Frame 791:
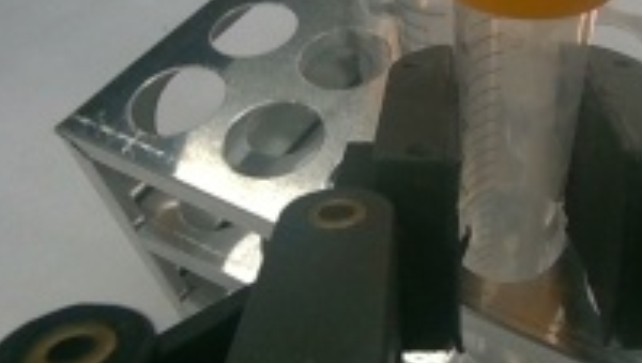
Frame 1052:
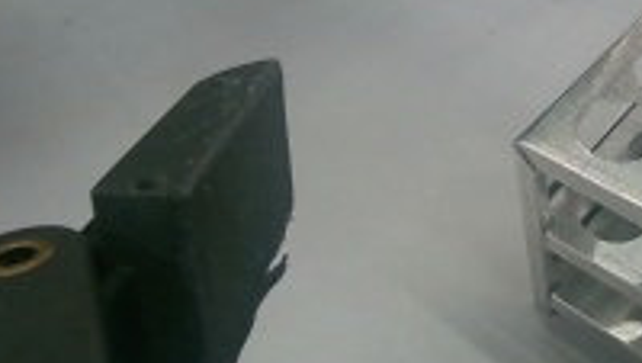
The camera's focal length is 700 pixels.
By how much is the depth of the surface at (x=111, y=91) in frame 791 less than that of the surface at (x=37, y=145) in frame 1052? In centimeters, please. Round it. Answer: 17 cm
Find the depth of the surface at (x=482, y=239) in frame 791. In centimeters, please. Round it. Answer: approx. 9 cm
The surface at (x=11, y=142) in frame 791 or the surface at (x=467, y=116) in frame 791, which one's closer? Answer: the surface at (x=467, y=116) in frame 791
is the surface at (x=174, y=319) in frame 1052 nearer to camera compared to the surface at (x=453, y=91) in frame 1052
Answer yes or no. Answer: yes
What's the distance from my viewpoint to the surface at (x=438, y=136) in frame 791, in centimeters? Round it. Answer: approx. 8 cm
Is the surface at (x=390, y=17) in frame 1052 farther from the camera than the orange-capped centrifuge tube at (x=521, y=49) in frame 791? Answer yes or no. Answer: yes
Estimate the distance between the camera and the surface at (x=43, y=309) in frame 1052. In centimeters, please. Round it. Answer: approx. 7 cm
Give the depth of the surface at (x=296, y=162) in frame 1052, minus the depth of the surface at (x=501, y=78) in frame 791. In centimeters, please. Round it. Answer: 20 cm
